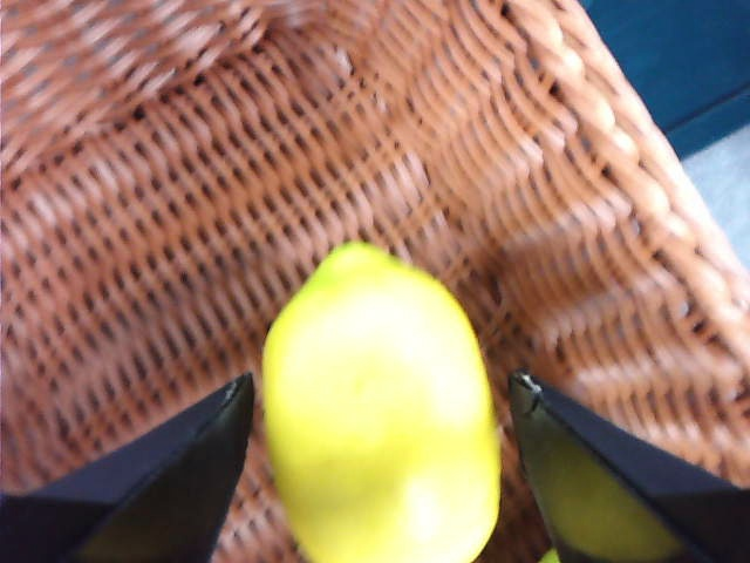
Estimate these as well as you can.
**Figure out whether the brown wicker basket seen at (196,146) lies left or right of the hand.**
left

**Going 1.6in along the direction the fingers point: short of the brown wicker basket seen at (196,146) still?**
yep

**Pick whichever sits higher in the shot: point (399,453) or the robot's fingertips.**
the robot's fingertips

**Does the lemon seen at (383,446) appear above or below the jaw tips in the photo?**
below

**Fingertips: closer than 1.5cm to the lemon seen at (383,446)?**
nope

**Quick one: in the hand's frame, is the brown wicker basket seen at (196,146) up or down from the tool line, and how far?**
2.1in up

